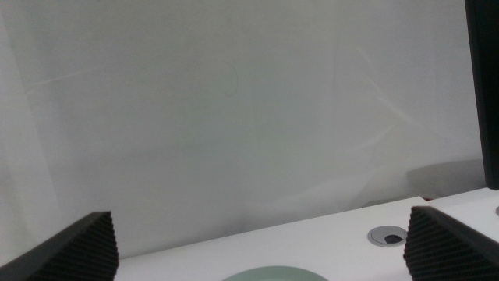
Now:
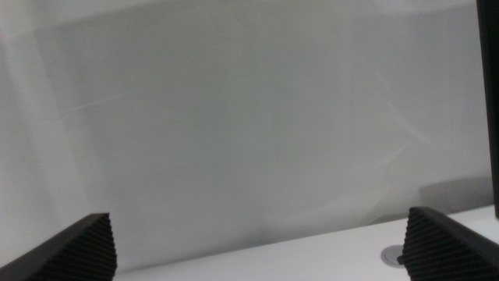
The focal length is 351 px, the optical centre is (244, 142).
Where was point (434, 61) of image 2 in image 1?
[418, 37]
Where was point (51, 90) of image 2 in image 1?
[14, 62]
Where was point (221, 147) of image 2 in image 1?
[199, 125]
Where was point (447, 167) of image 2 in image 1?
[435, 149]
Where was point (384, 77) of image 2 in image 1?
[367, 53]
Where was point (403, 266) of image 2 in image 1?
[391, 245]
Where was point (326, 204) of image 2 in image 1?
[310, 189]
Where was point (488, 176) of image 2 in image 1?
[477, 158]
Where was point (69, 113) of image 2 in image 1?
[34, 87]
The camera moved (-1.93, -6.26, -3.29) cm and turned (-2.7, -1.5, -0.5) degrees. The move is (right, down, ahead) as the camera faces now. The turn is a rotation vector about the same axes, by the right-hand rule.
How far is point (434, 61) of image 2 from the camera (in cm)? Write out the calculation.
Match in image 1: (418, 37)
Lens distortion: small
Without the rotation = (418, 37) rotated by (2.7, 1.5, 0.5) degrees = (433, 19)
Disparity in y = 19 - 61 = -42 px
Pixels from centre = 19 - 142 = -123 px
Depth = (focal length * move down - pixels from centre * move ahead) / disparity = (351 * (-6.26) - (-123) * (-3.29)) / (-42) = (-2197.26 - 404.67) / (-42) = -2601.93 / (-42) = 62.0 cm
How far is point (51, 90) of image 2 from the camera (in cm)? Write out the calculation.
Match in image 1: (14, 62)
Lens distortion: small
Without the rotation = (14, 62) rotated by (2.7, 1.5, 0.5) degrees = (25, 44)
Disparity in y = 44 - 90 = -46 px
Pixels from centre = 44 - 142 = -98 px
Depth = (focal length * move down - pixels from centre * move ahead) / disparity = (351 * (-6.26) - (-98) * (-3.29)) / (-46) = (-2197.26 - 322.42) / (-46) = -2519.68 / (-46) = 54.8 cm
